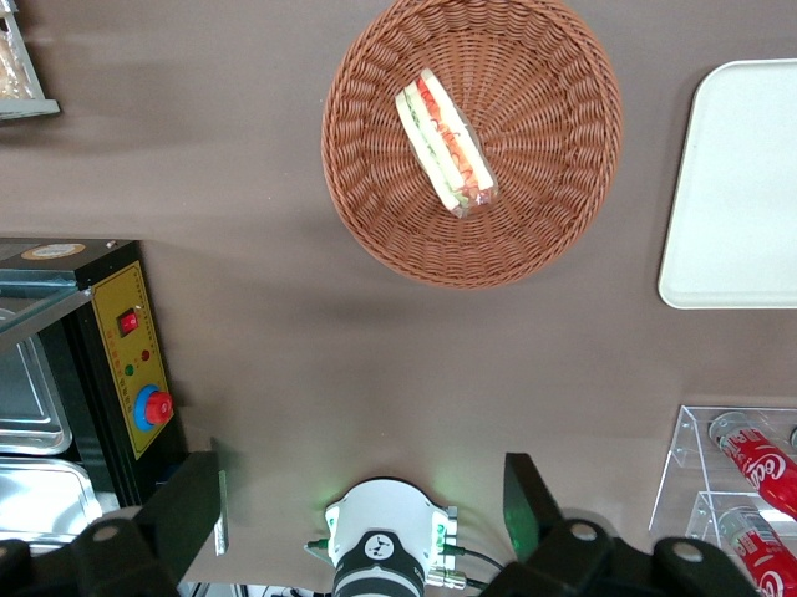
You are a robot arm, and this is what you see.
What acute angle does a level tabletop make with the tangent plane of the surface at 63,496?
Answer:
1°.
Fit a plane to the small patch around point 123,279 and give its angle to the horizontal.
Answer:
89°.
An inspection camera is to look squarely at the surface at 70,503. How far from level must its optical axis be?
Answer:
88°.
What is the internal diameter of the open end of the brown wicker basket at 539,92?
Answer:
275 mm.
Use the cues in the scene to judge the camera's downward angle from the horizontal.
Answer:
67°.
